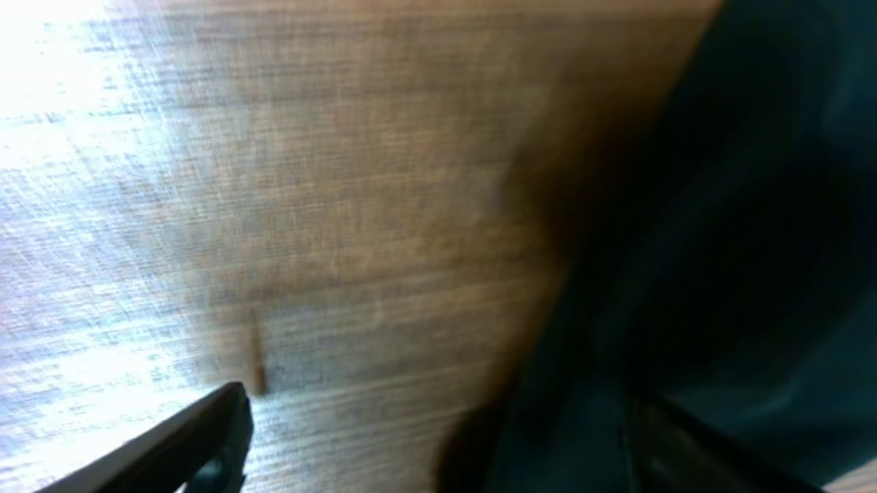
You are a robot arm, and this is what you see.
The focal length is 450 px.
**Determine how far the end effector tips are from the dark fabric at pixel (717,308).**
9 centimetres.

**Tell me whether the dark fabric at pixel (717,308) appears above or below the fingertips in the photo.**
Above.

